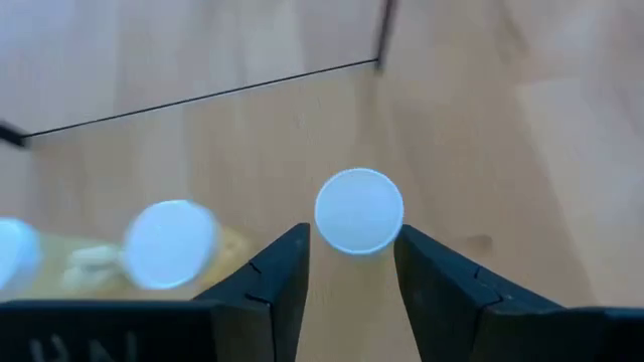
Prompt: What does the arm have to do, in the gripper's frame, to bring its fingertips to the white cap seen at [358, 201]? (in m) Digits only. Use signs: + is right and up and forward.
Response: [+0.000, +0.017, -0.006]

